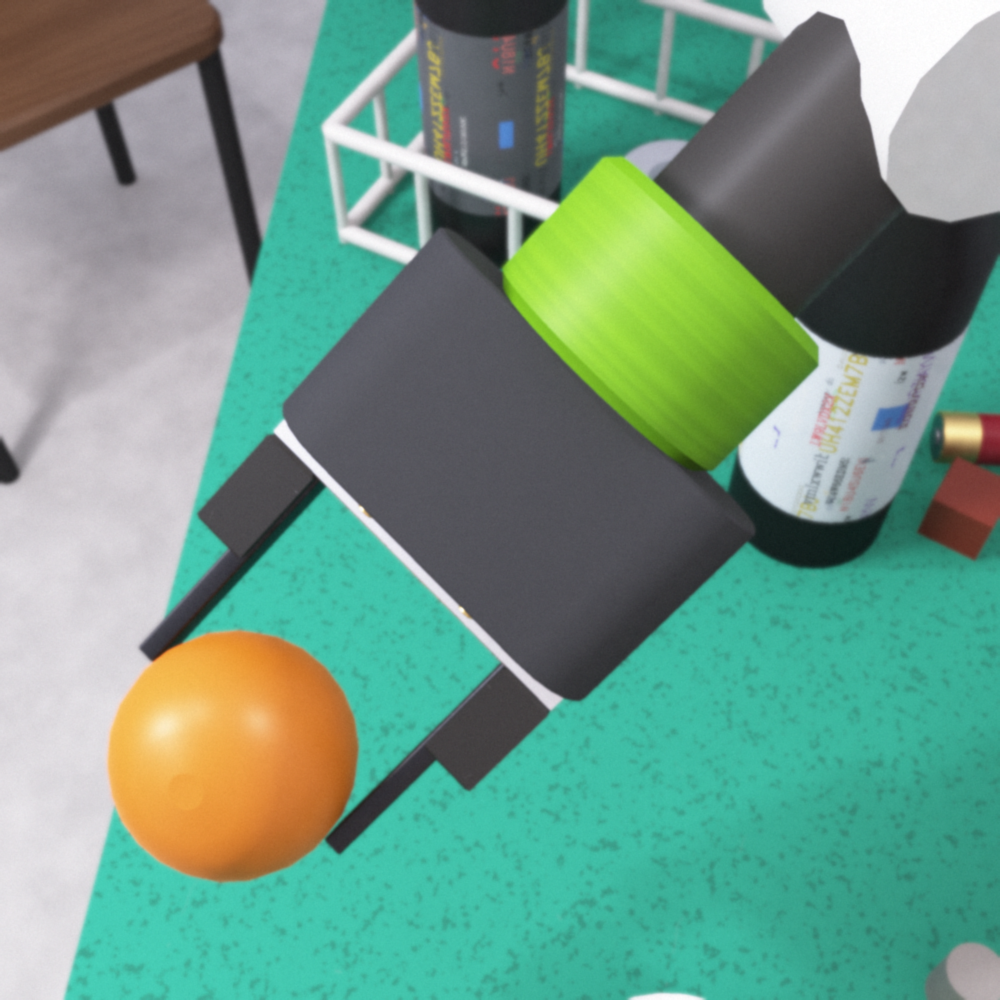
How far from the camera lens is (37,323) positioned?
1689 millimetres

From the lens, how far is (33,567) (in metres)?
1.47

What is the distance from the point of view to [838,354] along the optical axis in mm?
484

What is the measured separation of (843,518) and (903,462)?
37 mm

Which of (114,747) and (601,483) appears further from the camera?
(114,747)

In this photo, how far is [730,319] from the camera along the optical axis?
26.7 cm

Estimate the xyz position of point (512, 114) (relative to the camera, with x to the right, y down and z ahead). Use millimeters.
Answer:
(6, -192, 631)

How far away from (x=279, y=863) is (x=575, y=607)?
3.95 inches

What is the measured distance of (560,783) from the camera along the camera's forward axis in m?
0.54

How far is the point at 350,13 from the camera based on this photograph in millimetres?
856

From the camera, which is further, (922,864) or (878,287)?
(922,864)

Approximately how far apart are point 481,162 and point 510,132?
24 millimetres

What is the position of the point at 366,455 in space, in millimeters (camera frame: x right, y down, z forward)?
(-31, -10, 297)

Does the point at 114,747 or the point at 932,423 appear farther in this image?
the point at 932,423

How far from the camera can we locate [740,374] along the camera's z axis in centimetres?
27.3

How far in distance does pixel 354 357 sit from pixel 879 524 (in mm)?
363

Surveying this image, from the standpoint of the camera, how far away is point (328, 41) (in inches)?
33.01
